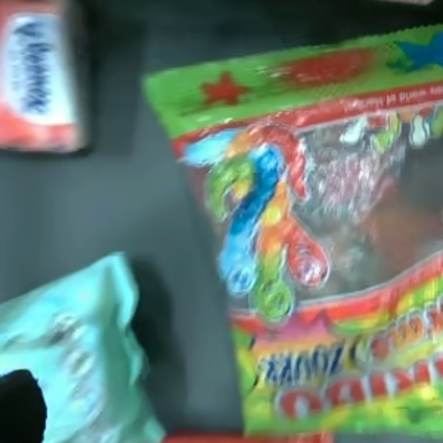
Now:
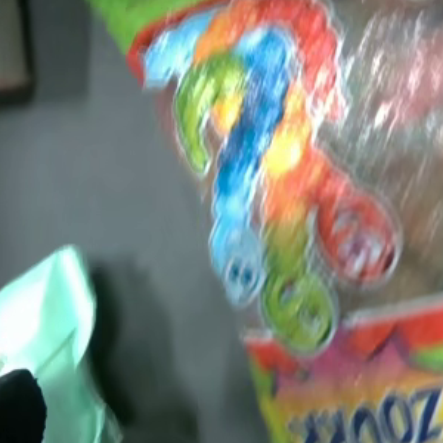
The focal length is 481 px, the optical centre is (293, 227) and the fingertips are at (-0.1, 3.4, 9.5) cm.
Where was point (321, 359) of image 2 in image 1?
[283, 327]
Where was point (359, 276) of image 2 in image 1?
[307, 283]
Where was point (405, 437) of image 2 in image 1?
[323, 370]
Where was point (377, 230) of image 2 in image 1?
[318, 260]
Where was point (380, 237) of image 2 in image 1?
[319, 263]
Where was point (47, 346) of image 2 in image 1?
[103, 318]
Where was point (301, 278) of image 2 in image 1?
[276, 282]
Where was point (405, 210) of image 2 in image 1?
[333, 250]
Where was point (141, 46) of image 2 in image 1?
[186, 140]
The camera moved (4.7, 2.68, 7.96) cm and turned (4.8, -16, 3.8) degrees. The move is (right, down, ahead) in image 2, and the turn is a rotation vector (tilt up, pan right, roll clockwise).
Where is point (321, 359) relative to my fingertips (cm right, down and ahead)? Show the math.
In image 1: (283, 327)
Lens distortion: small
Corrected for the turn = (283, 327) rotated by (-4.8, 16, -3.8) degrees = (430, 370)
Shift in x = 430 - 321 = 109 px
Pixels from centre = 430 - 293 = 137 px
Depth = (focal length × move right - pixels from centre × move ahead) / shift = (481 × 4.7 - 137 × 7.96) / 109 = (2260.7 - 1090.52) / 109 = 1170.18 / 109 = 10.7 cm
Right of the camera = (x - centre x) × depth / focal length = (321 - 293) × 10.7 / 481 = 0.6 cm
Down from the camera = (y - centre y) × depth / focal length = (359 - 227) × 10.7 / 481 = 2.9 cm
From the fingertips = (right, down, depth) - fingertips = (0.6, 2.9, 10.7) - (-0.1, 3.4, 9.5) = (0.7, -0.5, 1.2) cm
Between the fingers? maybe
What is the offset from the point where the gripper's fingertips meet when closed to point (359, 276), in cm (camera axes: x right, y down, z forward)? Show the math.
In image 1: (307, 283)
Lens distortion: small
Corrected for the turn = (307, 283) rotated by (-4.8, 16, -3.8) degrees = (453, 323)
Shift in x = 453 - 359 = 94 px
Pixels from centre = 453 - 293 = 160 px
Depth = (focal length × move right - pixels from centre × move ahead) / shift = (481 × 4.7 - 160 × 7.96) / 94 = (2260.7 - 1273.6) / 94 = 987.1 / 94 = 10.5 cm
Right of the camera = (x - centre x) × depth / focal length = (359 - 293) × 10.5 / 481 = 1.4 cm
Down from the camera = (y - centre y) × depth / focal length = (276 - 227) × 10.5 / 481 = 1.1 cm
From the fingertips = (right, down, depth) - fingertips = (1.4, 1.1, 10.5) - (-0.1, 3.4, 9.5) = (1.5, -2.3, 1.0) cm
Between the fingers? no
